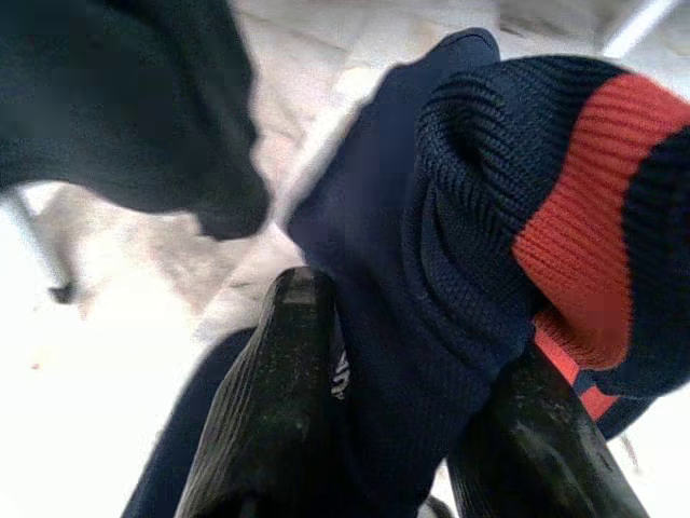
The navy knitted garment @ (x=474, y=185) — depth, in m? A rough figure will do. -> around 0.06 m
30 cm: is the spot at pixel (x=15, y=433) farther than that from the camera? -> yes
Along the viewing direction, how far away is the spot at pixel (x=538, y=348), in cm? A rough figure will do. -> around 6 cm
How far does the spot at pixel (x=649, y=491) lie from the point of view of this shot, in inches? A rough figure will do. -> around 24 in
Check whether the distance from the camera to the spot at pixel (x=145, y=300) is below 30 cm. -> no
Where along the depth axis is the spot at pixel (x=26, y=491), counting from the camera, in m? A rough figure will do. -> around 0.59 m
